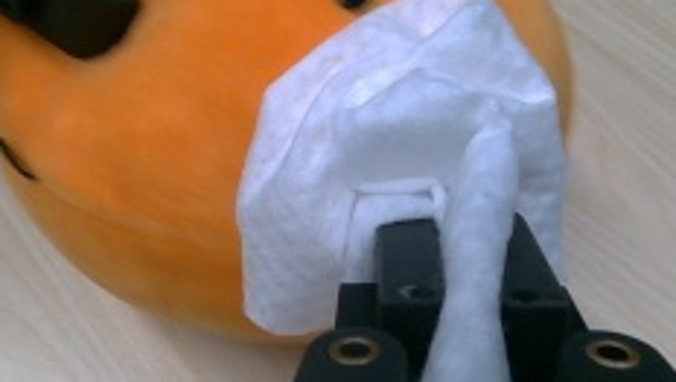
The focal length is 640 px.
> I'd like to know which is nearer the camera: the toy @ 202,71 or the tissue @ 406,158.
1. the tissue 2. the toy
1
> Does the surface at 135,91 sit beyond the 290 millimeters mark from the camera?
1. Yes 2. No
2
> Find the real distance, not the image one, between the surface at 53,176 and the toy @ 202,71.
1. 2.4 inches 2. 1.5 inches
2
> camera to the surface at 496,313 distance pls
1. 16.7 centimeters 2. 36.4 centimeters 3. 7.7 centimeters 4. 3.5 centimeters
3
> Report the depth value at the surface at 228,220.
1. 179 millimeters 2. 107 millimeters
2
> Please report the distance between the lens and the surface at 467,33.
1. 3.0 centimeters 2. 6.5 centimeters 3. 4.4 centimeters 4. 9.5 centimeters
4
